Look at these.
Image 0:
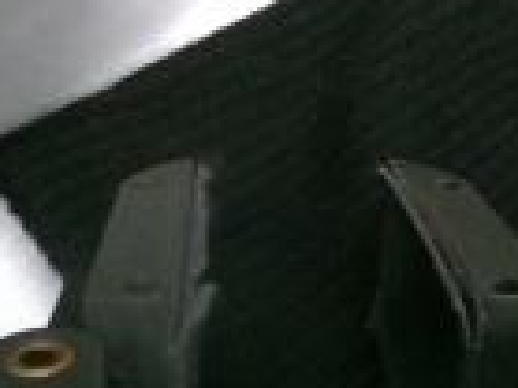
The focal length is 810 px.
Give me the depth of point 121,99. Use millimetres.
111 millimetres.
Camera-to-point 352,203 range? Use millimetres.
106 millimetres.
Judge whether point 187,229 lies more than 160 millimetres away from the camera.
No.
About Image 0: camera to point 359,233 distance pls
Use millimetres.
104 millimetres.
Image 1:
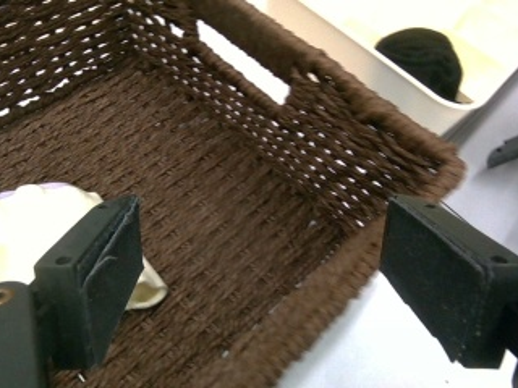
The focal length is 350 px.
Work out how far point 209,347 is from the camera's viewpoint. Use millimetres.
212 millimetres.
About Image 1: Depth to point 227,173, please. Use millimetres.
268 millimetres.
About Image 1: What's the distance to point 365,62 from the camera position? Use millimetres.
260 millimetres.
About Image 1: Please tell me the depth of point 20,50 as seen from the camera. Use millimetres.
233 millimetres.
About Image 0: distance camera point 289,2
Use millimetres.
126 millimetres.
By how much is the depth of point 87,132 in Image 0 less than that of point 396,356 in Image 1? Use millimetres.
130 millimetres.
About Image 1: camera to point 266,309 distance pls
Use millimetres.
228 millimetres.
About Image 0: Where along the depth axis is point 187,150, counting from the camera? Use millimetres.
106 millimetres.
